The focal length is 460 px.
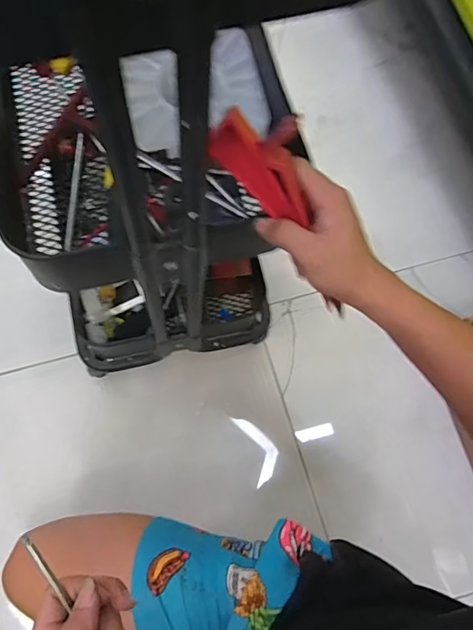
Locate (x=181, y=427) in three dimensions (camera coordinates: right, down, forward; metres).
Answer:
(-0.109, 0.219, 0.852)

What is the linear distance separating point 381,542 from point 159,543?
1.529 feet

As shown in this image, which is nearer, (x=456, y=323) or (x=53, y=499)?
(x=456, y=323)

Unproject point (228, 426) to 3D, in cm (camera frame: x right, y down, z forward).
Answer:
(-1.9, 21.9, 86.6)

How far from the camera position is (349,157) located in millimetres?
1272

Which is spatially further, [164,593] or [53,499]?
[53,499]

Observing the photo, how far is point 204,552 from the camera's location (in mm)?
528

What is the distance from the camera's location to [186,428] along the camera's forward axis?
85.3 centimetres

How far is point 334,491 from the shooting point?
84.4 cm

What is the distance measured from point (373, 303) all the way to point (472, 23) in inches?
29.44

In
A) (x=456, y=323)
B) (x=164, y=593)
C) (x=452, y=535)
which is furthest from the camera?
(x=452, y=535)

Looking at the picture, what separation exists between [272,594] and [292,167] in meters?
0.434

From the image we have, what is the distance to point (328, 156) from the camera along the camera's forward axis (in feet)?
4.205

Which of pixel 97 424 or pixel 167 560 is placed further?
pixel 97 424

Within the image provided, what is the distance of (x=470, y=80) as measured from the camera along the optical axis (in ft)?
3.040

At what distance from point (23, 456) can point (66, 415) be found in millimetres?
111

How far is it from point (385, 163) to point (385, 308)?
882 mm

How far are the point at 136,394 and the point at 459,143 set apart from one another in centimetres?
81.7

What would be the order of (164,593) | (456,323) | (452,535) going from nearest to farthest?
(456,323)
(164,593)
(452,535)

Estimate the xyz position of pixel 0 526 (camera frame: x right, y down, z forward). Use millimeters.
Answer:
(-435, 391, 771)

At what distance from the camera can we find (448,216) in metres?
1.087

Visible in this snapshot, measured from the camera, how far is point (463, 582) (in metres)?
0.763

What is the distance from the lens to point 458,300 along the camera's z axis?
105.2 cm
